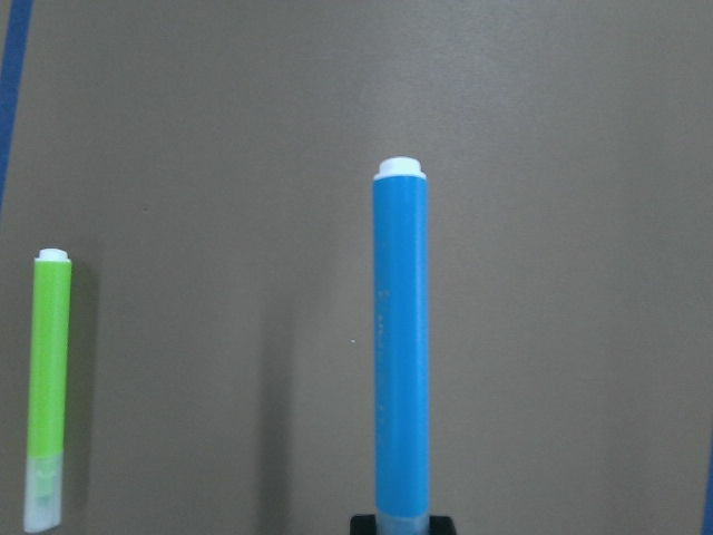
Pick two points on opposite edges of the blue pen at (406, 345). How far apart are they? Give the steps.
True size ≈ 1.4 cm
Edge pixels: (375, 346), (426, 345)
Apparent size = √((426 − 375)² + (346 − 345)²) = 51 px
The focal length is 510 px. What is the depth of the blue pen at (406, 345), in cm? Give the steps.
Depth = focal length × true size / apparent size = 510 × 1.4 / 51 = 14.0 cm
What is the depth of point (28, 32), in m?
0.257
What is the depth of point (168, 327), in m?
0.257
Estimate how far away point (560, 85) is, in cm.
28.0
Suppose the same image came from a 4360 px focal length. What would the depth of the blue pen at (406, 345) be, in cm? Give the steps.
Depth = focal length × true size / apparent size = 4360 × 1.4 / 51 = 119.7 cm
